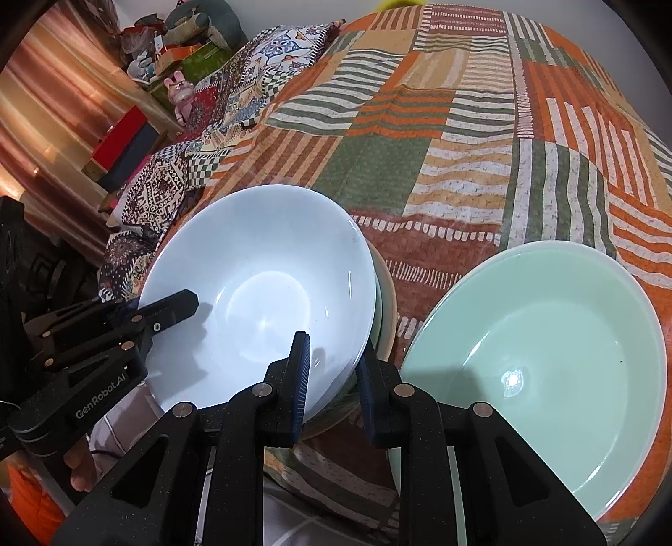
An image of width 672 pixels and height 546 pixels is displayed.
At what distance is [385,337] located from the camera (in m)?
0.121

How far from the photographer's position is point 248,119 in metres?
0.403

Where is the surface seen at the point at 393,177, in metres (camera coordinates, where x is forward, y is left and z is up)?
(0.215, -0.058, 0.091)

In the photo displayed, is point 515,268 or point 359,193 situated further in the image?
point 359,193

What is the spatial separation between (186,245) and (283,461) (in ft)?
0.523

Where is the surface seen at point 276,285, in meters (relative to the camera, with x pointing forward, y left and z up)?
(0.166, 0.034, -0.004)

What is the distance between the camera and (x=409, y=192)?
0.200m

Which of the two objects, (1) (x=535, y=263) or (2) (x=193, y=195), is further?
(2) (x=193, y=195)

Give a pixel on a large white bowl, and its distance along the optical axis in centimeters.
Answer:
(261, 294), 16.8 centimeters

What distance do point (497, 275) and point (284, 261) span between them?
131 mm

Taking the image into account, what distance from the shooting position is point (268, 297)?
0.545ft

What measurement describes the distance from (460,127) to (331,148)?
145 millimetres

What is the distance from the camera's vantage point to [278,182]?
27.6 cm

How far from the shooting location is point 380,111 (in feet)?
0.859

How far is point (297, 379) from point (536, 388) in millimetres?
133

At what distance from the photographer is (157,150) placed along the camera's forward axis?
709 millimetres

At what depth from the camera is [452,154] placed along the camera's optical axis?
0.644ft

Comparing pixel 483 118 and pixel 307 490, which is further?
pixel 483 118

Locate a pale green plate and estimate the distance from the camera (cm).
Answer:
[542, 361], 10.6 cm
